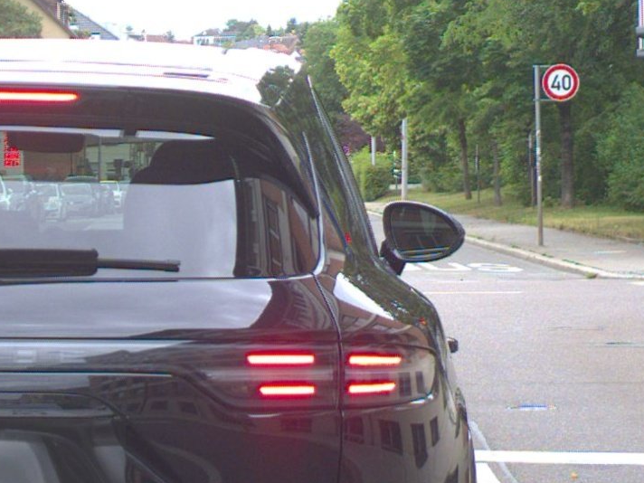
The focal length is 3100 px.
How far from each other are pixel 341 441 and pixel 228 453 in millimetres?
199

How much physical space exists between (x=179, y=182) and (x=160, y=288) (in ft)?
0.62

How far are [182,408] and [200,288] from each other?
22cm

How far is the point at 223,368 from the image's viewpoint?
17.7 feet

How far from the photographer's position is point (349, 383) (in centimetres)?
558

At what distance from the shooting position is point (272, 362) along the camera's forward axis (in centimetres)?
538

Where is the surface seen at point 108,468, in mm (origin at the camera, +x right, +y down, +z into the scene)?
(-367, 387, 5328)

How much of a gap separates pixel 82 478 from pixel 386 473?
53cm

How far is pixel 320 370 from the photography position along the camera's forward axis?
549 cm

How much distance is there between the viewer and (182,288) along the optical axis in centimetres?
541

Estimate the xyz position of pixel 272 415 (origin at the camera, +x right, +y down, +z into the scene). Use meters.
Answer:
(-0.09, 0.30, 5.45)

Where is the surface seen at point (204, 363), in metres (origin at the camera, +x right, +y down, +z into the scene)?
(-0.20, 0.21, 5.36)

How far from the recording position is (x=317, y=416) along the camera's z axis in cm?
544

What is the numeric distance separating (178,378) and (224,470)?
7.1 inches

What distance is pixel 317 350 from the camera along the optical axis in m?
5.44

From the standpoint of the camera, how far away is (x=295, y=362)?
5.39 m

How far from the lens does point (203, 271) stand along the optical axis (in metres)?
5.42
